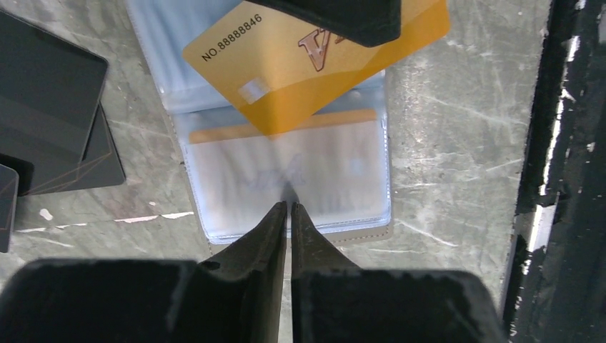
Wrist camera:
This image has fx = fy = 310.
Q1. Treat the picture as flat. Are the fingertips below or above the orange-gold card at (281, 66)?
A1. Below

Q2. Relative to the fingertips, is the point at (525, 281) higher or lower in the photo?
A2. Lower

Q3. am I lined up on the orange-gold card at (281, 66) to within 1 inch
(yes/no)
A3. No

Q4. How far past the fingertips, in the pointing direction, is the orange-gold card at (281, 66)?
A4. 1 inch

